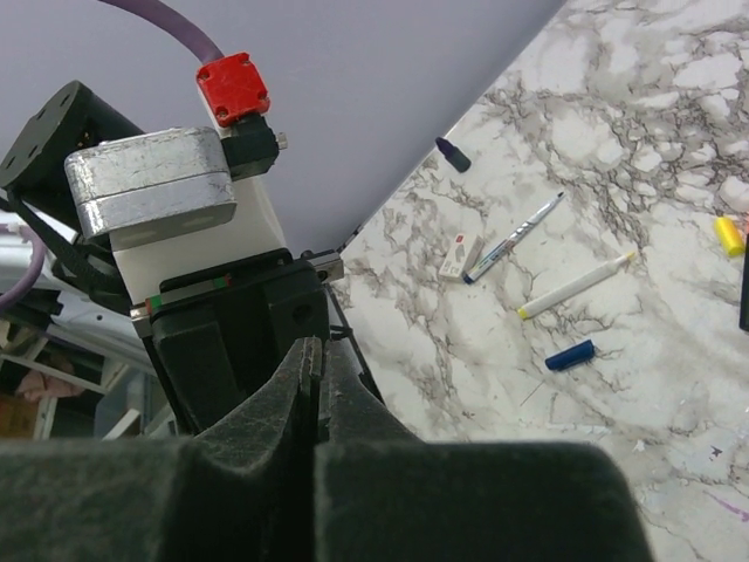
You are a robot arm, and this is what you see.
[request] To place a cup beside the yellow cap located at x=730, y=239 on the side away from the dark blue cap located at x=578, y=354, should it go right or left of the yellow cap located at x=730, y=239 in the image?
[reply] right
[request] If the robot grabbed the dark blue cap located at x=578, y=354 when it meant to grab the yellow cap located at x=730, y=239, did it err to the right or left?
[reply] left
